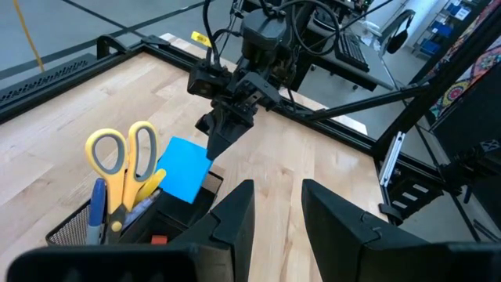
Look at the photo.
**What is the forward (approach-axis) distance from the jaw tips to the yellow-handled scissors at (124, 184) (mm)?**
Roughly 141 mm ahead of the tips.

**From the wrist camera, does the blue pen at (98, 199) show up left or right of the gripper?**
Left, no doubt.

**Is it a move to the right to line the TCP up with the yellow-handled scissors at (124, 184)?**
no

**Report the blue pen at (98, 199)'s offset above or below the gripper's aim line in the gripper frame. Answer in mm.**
The TCP, moving up or down in the gripper's own frame to center on the blue pen at (98, 199), needs to go 82 mm down.

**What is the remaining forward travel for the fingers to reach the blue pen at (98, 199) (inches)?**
4.7 in more.

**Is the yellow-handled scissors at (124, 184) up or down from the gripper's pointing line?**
Move down.

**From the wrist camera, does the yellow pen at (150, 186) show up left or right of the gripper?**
Looks like left.

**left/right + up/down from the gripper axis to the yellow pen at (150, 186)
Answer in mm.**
Move 125 mm to the left and 87 mm down.

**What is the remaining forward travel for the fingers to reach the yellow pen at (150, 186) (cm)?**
15.4 cm.

